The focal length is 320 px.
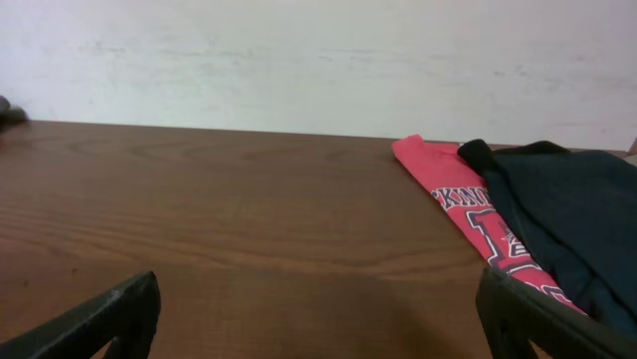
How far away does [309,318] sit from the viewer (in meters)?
0.279

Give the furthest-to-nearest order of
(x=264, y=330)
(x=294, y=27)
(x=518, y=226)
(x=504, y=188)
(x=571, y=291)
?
(x=294, y=27)
(x=504, y=188)
(x=518, y=226)
(x=571, y=291)
(x=264, y=330)

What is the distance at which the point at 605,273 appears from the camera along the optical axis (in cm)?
27.7

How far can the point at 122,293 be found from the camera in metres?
0.082

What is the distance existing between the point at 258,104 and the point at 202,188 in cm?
20.9

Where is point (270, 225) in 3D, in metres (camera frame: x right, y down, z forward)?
(-0.054, 0.056, 0.383)

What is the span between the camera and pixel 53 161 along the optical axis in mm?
497

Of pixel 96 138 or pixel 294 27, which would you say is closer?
pixel 294 27

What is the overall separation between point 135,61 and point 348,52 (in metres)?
0.367

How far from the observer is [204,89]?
1.876 feet

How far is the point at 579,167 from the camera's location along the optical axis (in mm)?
434

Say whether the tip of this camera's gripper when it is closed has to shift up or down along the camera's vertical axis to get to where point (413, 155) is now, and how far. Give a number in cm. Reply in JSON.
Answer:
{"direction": "up", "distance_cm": 7.3}

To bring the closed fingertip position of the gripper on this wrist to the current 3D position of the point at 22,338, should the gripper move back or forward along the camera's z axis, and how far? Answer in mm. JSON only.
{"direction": "back", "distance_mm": 32}

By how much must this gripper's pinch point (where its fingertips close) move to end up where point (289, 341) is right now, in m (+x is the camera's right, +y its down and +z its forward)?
(-0.021, 0.097, 0.165)

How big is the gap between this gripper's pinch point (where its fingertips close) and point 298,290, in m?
0.221

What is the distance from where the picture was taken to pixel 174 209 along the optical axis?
0.401 m

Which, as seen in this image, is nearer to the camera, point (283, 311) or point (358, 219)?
point (283, 311)

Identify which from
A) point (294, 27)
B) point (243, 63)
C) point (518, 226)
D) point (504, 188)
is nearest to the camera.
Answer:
point (518, 226)

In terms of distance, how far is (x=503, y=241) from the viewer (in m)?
0.361

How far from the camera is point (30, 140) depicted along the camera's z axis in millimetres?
562

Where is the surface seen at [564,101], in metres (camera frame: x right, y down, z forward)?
(0.432, -0.133, 0.553)

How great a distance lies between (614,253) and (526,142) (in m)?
0.356

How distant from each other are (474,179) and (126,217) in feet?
1.566

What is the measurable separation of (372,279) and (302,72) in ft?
1.211

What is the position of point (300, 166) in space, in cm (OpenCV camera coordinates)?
(-2.4, -1.9, 50.8)

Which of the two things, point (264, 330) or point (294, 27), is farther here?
point (294, 27)

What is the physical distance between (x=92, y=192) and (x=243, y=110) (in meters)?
0.272
